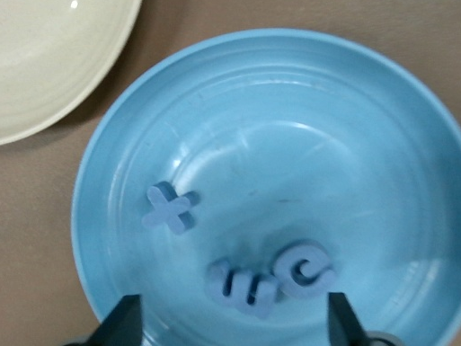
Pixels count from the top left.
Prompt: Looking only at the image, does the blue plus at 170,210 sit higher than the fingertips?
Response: Yes.

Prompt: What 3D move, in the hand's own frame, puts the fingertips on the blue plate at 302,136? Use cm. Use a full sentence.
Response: To land the fingertips on the blue plate at 302,136, translate the gripper 3.4 cm to the right, 7.8 cm up and 2.3 cm forward.

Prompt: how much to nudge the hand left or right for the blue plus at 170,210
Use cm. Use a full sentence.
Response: The arm's lateral step to align the jaws with the blue plus at 170,210 is 3.6 cm to the left.

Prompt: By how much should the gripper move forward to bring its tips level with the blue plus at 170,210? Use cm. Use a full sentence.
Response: The axial distance from the jaws to the blue plus at 170,210 is 2.8 cm.

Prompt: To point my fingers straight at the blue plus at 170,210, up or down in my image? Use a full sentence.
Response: In the camera picture, the vertical way to aim at the blue plus at 170,210 is up.

